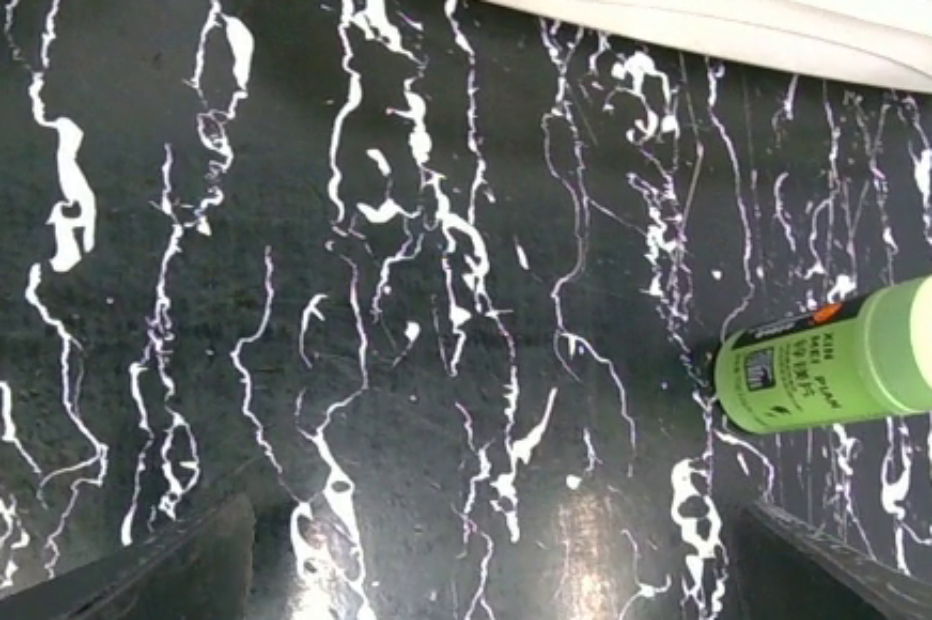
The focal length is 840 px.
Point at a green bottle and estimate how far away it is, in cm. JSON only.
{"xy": [905, 349], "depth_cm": 29.1}
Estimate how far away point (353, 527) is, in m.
0.303
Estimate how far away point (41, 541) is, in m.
0.260
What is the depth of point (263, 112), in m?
0.307
